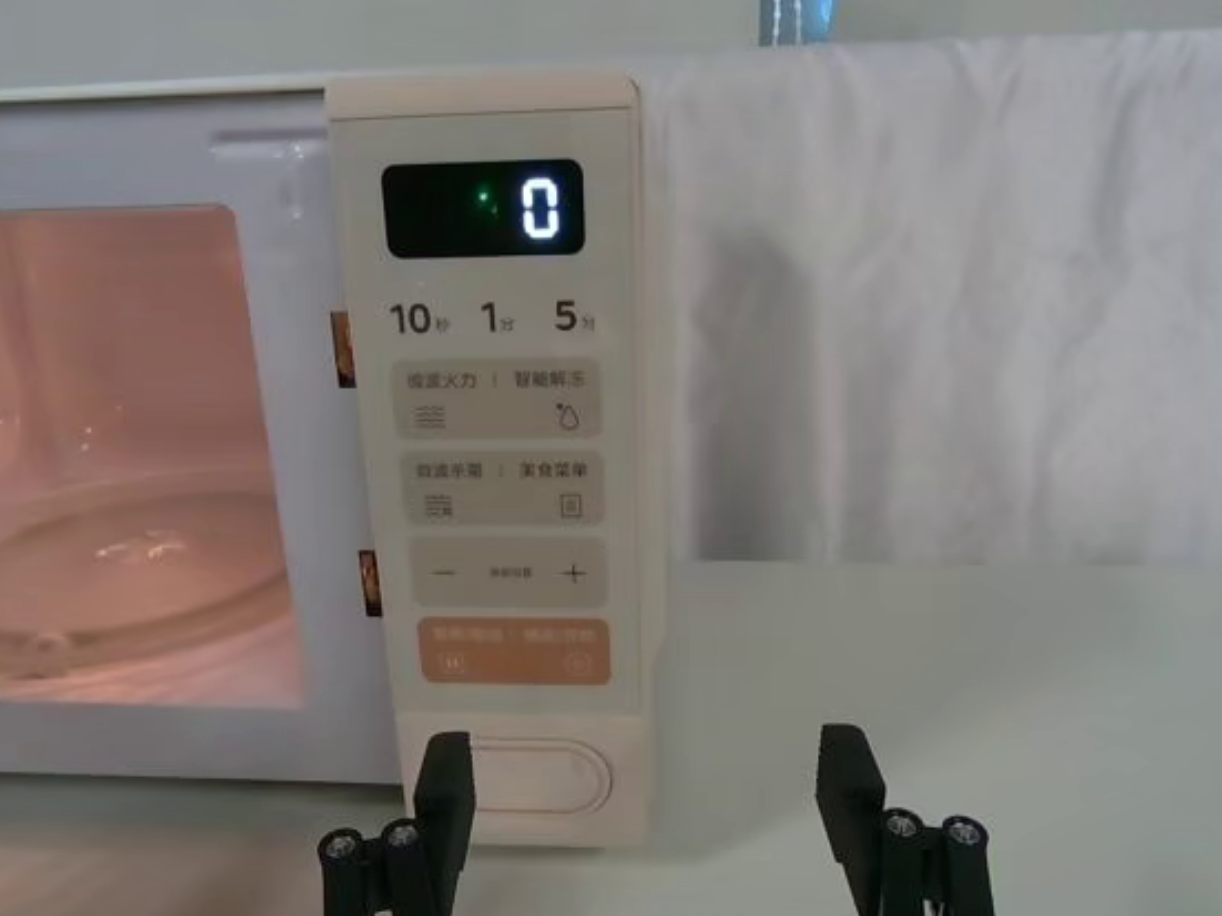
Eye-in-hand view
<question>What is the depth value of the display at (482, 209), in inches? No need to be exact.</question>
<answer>roughly 9 in</answer>
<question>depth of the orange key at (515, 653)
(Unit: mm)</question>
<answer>roughly 269 mm</answer>
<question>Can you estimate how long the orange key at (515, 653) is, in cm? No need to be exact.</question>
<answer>roughly 6 cm</answer>
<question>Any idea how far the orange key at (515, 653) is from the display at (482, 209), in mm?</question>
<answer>roughly 131 mm</answer>
